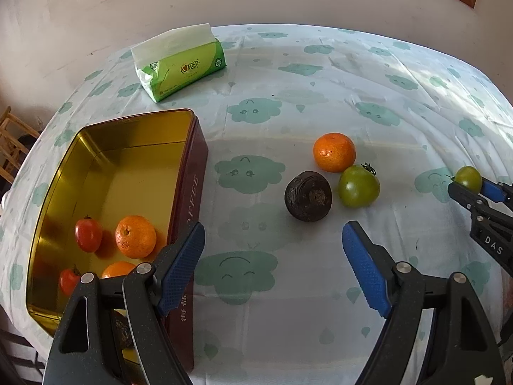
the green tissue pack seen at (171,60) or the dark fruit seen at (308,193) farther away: The green tissue pack
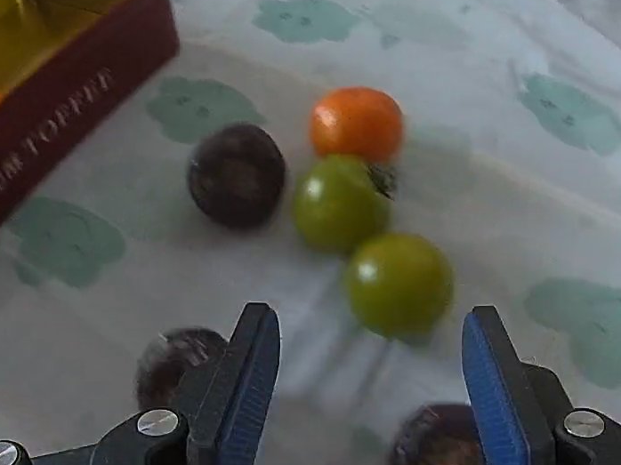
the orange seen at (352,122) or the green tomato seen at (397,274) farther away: The orange
